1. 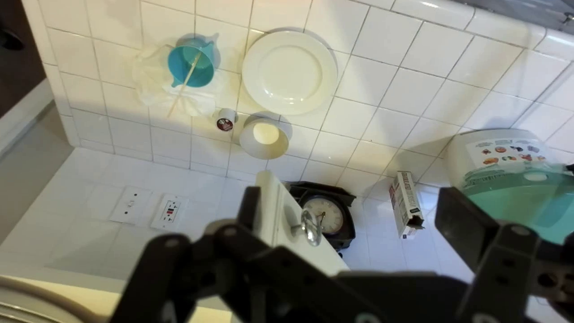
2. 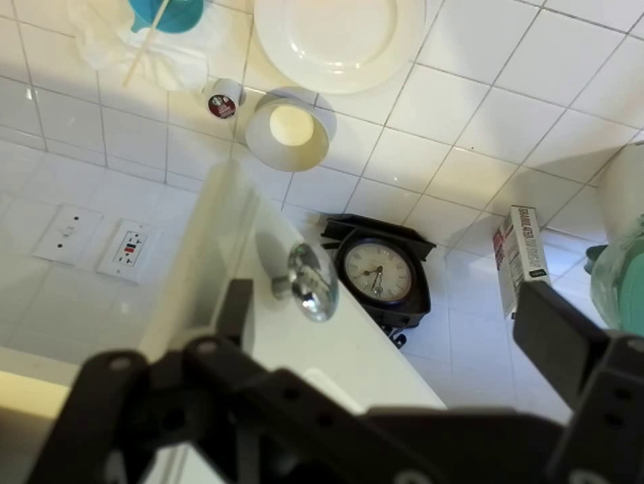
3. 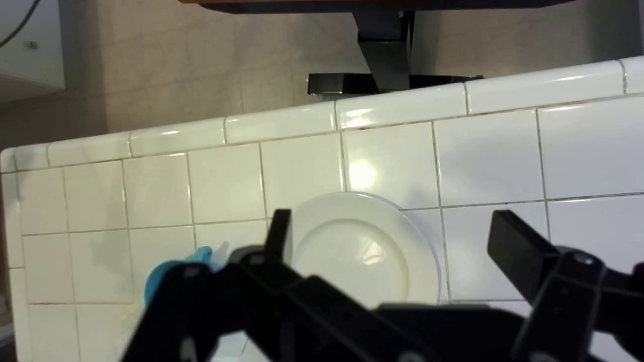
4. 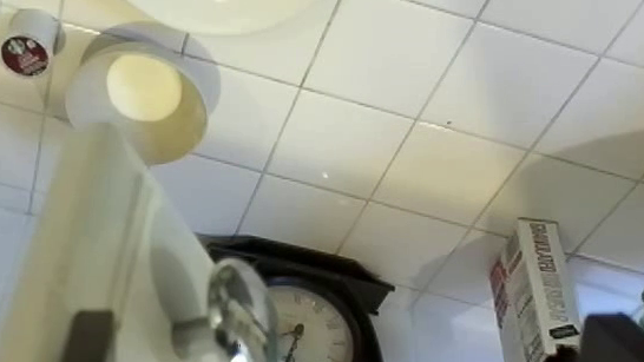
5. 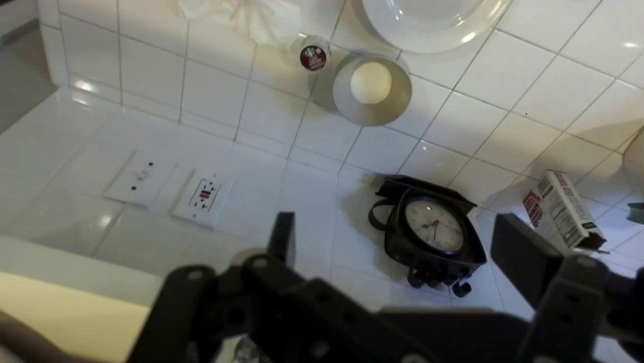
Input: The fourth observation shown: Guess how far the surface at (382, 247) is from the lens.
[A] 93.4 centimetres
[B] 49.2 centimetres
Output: A
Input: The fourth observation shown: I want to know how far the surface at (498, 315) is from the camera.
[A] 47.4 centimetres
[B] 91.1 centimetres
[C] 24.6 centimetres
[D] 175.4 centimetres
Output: B
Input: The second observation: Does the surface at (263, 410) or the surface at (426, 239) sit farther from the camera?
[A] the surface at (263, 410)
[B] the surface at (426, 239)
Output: B
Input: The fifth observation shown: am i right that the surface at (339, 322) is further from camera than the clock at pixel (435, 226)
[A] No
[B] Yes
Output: A
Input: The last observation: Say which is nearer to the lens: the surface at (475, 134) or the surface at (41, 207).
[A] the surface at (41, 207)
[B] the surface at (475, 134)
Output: A
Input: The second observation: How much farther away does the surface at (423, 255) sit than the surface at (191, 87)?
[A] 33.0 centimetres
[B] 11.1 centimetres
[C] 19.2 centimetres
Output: C
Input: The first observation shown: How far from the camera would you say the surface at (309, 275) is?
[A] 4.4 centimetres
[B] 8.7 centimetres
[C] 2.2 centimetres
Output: B
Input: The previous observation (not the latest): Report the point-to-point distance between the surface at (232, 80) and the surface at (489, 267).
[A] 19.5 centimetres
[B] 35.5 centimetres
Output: B
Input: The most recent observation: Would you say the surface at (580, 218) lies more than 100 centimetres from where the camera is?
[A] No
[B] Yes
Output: A
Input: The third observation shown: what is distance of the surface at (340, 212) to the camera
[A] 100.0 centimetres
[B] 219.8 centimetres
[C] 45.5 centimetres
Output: C
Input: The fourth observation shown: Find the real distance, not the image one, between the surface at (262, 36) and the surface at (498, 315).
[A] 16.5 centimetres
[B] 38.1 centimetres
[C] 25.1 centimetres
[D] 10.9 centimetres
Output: B
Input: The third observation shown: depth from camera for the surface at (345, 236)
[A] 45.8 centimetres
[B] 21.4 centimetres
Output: A
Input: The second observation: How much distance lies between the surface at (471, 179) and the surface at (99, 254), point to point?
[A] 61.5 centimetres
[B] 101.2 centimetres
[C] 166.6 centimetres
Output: A
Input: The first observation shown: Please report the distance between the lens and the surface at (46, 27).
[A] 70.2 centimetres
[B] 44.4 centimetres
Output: A
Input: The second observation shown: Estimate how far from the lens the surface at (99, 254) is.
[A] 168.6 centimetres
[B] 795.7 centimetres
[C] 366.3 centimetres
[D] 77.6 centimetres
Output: D
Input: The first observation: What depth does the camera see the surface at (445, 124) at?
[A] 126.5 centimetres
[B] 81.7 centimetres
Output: B
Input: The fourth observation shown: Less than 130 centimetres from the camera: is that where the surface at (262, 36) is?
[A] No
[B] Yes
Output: B
